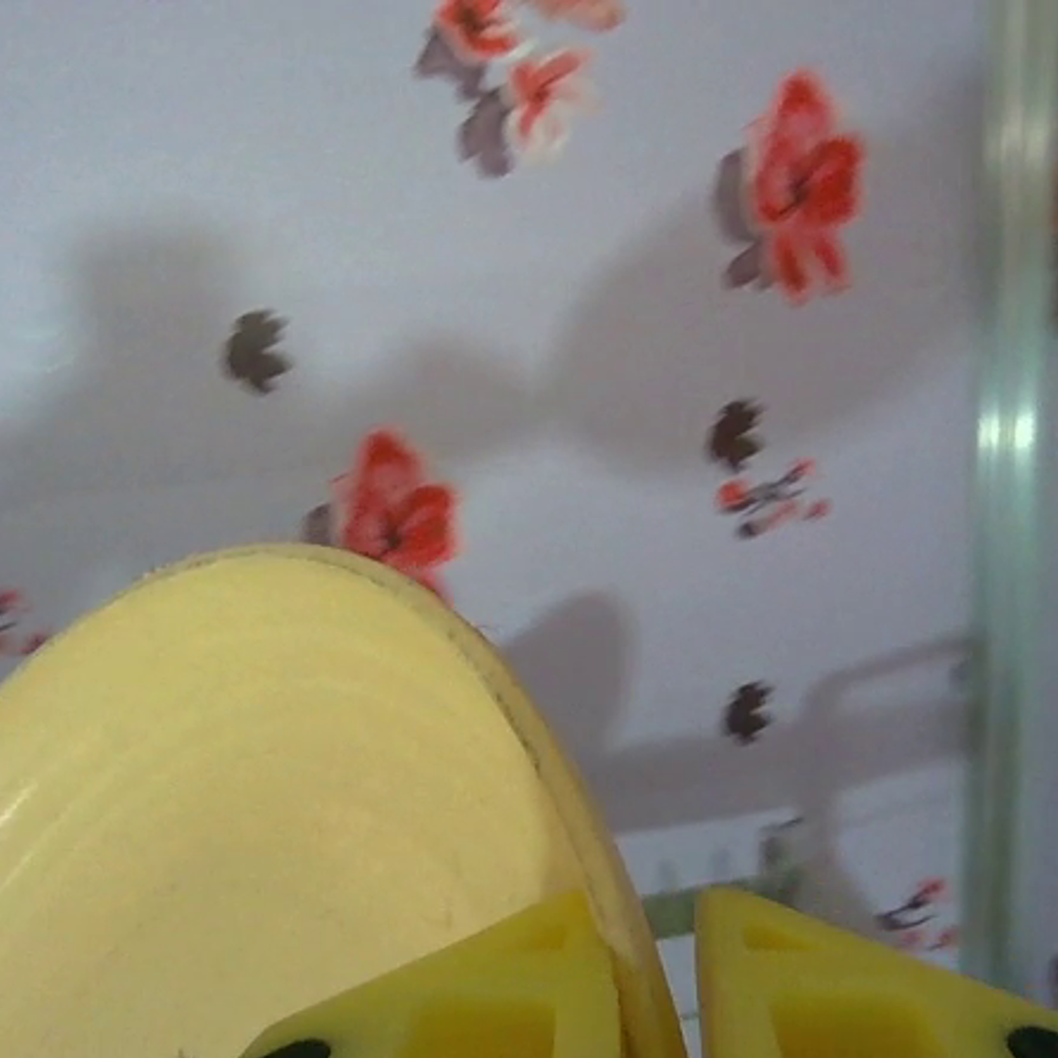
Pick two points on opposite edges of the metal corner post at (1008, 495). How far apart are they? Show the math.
True span: about 3.7 cm
Opposite edges: (976, 494), (1041, 496)
Apparent span = sqrt((1041 - 976)^2 + (496 - 494)^2) = 65 px
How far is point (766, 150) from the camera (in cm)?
50.6
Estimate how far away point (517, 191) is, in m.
0.487
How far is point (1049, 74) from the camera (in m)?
0.492
